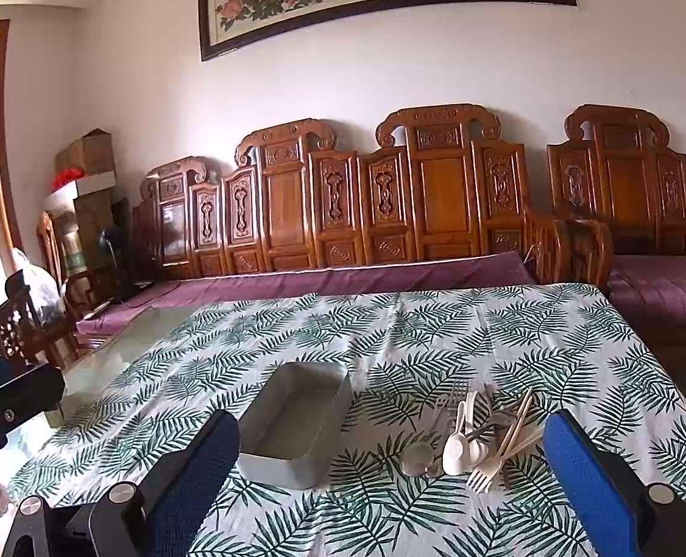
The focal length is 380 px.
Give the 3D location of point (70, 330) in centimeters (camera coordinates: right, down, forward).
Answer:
(-143.6, 22.6, 157.3)

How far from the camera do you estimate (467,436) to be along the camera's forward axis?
1.366 feet

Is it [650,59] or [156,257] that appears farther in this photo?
[156,257]

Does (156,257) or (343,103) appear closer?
(343,103)

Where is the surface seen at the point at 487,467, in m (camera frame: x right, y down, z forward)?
(0.157, 0.210, 0.357)

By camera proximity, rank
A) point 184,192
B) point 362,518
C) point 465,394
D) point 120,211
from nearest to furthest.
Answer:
point 362,518 → point 465,394 → point 184,192 → point 120,211

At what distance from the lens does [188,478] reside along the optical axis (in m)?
0.081

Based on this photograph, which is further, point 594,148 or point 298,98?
point 298,98

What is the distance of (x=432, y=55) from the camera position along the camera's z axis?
1.378m

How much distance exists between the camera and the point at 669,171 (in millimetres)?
1116

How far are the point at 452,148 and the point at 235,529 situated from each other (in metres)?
1.479

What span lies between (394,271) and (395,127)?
2.039 feet

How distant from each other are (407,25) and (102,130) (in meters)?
1.960

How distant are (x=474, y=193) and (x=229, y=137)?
1210mm

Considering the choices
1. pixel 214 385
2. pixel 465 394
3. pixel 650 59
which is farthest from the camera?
pixel 650 59

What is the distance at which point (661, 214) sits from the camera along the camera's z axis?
45.43 inches

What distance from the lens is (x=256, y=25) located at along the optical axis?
1.515 metres

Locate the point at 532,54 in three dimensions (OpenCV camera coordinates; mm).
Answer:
(756, -981, 1241)

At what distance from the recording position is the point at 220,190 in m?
1.804

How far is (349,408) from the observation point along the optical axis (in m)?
0.539

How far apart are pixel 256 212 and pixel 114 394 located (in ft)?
3.959

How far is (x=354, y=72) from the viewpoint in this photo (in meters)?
1.497

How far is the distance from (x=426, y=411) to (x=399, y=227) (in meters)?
1.123
